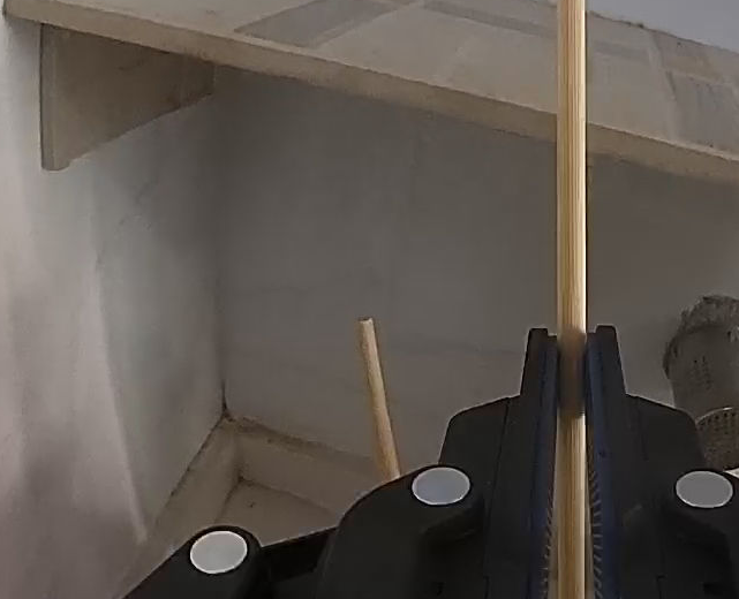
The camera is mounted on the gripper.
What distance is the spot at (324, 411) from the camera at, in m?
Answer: The distance from the camera to the spot at (324, 411) is 0.40 metres.
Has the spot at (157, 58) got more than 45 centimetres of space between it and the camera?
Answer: No
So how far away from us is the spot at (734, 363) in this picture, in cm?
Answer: The spot at (734, 363) lies at roughly 27 centimetres from the camera.
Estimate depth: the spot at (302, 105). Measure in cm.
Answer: Relative to the camera, the spot at (302, 105) sits at a depth of 30 centimetres.
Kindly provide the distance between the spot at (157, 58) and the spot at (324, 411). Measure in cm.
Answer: Between the spot at (157, 58) and the spot at (324, 411), the distance is 22 centimetres.
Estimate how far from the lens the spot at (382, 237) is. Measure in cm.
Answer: The camera sees the spot at (382, 237) at a depth of 33 centimetres.
